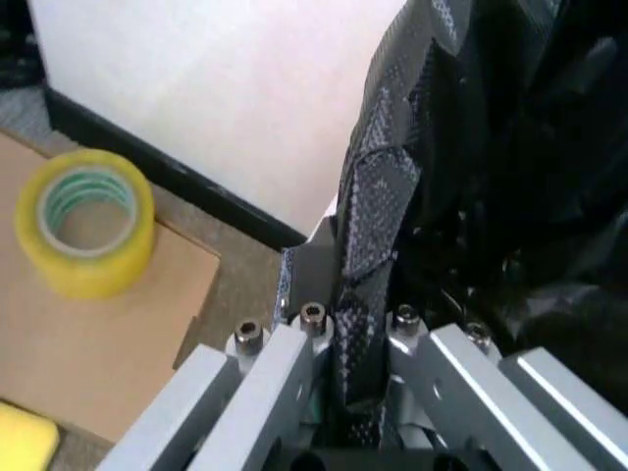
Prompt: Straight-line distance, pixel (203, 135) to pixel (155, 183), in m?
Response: ~0.118 meters

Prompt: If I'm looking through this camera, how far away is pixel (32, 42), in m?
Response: ~0.449 meters

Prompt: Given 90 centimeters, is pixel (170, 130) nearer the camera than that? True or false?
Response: true

